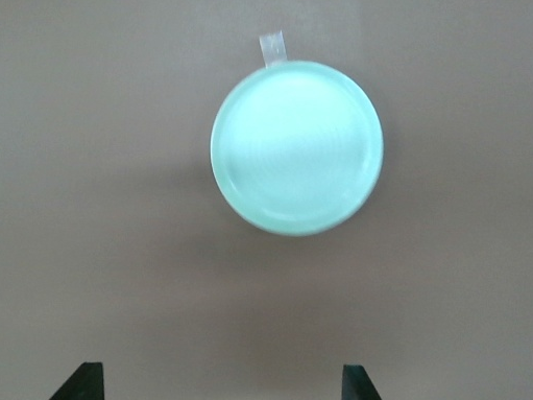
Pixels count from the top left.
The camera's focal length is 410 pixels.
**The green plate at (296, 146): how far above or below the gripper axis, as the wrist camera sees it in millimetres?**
Up 118 mm

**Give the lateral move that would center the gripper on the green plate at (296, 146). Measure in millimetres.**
Right 61 mm

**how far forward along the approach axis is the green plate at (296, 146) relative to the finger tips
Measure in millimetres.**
290 mm

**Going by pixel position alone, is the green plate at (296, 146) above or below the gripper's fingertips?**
Above

